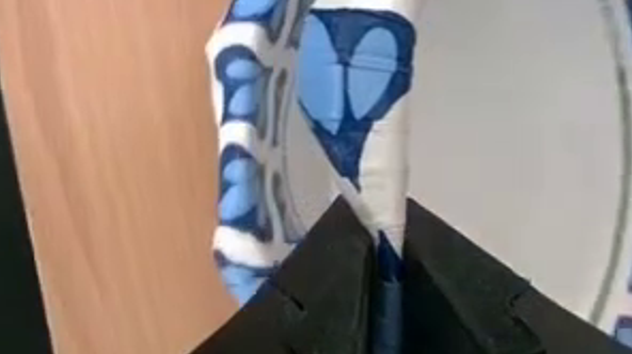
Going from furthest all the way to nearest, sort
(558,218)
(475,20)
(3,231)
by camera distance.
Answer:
(3,231) > (558,218) > (475,20)

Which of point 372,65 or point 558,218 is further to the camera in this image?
point 558,218

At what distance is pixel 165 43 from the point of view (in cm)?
21.7

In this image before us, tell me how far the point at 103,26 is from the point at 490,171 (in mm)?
125

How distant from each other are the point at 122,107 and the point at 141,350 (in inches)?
2.98

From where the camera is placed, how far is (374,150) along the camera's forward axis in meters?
0.090

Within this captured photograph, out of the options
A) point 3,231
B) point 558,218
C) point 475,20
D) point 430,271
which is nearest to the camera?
point 430,271

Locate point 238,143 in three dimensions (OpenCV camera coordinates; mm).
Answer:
(-20, -9, 182)

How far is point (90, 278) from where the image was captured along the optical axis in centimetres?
21.5

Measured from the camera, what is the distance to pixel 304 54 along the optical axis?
0.310ft

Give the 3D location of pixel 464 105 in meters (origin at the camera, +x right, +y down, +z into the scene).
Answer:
(0.039, -0.019, 0.180)

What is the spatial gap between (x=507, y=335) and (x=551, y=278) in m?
0.146

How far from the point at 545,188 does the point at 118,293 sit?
132 mm

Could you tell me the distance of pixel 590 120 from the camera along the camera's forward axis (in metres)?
0.200

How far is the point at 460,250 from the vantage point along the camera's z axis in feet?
0.280

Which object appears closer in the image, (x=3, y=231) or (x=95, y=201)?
(x=95, y=201)

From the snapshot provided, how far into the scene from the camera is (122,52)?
21.4cm

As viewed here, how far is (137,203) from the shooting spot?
8.58 inches

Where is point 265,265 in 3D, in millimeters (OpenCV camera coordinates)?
(-13, 23, 183)

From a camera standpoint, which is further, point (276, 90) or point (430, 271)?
point (276, 90)

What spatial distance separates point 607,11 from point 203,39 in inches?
4.81

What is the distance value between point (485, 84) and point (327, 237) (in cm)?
10.8

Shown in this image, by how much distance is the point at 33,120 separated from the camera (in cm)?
20.9
